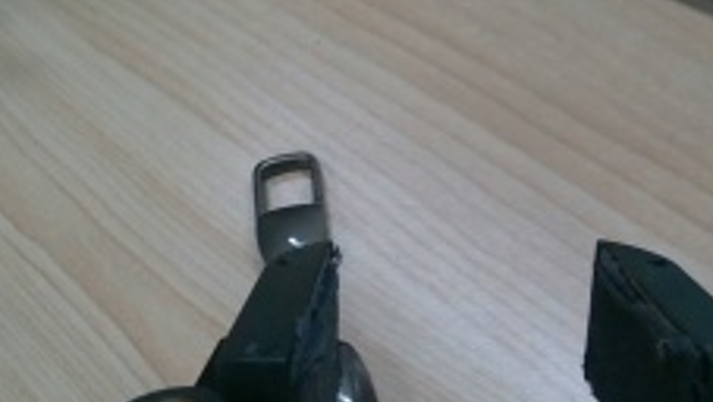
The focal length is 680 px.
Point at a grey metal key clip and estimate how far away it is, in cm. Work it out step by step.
Location: (293, 224)
Edges: (257, 210), (322, 201)
Span in pixels = √((322 - 257)² + (210 - 201)²) = 66 px
Real span ≈ 2.1 cm
Depth = focal length · real span / span in pixels = 680 · 2.1 / 66 = 21.6 cm
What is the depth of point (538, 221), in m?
0.203
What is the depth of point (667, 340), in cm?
7.7
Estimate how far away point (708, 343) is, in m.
0.075
